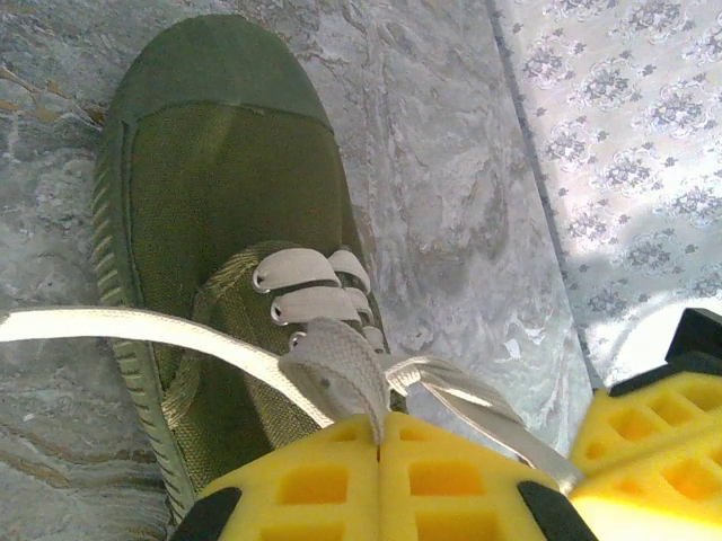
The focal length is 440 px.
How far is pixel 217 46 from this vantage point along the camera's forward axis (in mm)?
145

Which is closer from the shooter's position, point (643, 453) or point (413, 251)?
point (643, 453)

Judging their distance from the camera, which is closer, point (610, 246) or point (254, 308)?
point (254, 308)

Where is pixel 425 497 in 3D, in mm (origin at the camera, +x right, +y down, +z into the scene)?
(8, 31, 61)

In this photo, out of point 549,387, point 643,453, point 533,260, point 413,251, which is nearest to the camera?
point 643,453

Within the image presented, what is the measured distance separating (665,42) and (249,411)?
0.632 meters

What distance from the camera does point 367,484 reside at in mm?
65

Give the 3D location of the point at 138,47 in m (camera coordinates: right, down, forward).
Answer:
(-0.085, -0.083, 0.163)

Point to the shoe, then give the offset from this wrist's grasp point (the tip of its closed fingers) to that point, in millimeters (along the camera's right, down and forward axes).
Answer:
[213, 170], offset (-50, -67, 46)

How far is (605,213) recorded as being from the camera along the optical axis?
0.608 m

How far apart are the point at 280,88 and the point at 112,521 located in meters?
0.152

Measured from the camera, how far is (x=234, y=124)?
147 mm

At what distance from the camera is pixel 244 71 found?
15.1 cm

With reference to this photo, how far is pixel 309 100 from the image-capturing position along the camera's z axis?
0.175m

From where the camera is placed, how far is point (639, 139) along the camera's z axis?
1.842ft

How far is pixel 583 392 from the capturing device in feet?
1.874

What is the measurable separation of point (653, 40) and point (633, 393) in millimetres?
567

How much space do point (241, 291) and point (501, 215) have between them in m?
0.361
